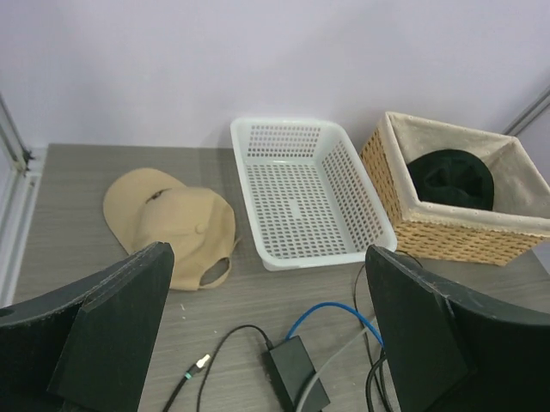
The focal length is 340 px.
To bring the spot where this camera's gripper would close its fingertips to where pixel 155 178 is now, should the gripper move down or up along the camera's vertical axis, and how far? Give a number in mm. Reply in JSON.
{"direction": "up", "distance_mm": 76}

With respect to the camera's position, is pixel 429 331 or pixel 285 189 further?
pixel 285 189

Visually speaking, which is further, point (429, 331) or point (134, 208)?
point (134, 208)

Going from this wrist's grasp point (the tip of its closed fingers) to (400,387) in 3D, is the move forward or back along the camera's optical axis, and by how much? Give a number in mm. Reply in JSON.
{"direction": "back", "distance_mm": 39}

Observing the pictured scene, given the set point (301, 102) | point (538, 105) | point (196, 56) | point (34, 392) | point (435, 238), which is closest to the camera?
point (34, 392)

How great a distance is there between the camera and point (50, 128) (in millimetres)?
654

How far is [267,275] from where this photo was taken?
62.2cm

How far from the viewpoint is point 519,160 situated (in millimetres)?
761

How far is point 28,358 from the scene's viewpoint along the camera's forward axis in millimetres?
62

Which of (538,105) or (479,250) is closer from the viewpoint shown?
(479,250)

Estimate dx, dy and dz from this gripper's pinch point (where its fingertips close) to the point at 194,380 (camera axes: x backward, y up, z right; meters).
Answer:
(-0.342, -0.236, -0.116)

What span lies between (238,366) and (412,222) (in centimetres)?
38.9

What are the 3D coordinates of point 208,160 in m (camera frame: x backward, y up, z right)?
(-0.760, 0.108, -0.152)

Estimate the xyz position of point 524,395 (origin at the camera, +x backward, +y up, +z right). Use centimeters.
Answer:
(-6.0, -3.4, 4.5)

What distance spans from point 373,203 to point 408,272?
572 millimetres

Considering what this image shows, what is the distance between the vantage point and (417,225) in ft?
2.05

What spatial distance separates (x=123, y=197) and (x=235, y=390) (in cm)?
38.1

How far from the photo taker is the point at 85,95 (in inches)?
24.10

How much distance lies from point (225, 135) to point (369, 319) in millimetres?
486

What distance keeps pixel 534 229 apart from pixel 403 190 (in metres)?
0.27

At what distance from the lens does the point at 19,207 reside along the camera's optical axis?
600 millimetres

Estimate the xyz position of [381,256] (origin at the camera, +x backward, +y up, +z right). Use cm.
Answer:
(-12.8, -1.8, 4.0)

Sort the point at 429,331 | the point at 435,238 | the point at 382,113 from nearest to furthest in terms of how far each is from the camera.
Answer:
the point at 429,331 → the point at 435,238 → the point at 382,113

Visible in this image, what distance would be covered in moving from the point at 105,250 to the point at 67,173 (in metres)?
0.19

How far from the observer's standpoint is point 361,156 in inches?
32.26

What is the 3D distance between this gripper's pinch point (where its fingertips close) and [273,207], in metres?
0.56

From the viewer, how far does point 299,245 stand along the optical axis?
0.67 meters
